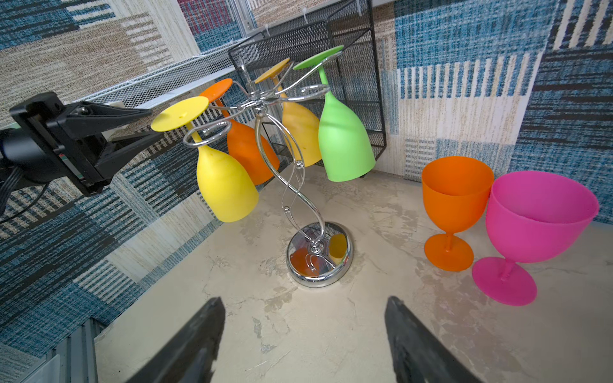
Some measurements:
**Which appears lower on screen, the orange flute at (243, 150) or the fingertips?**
the fingertips

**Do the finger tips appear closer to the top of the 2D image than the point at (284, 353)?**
yes

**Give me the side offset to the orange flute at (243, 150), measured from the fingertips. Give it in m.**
left: 0.109

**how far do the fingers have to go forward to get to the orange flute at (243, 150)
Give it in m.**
0.308

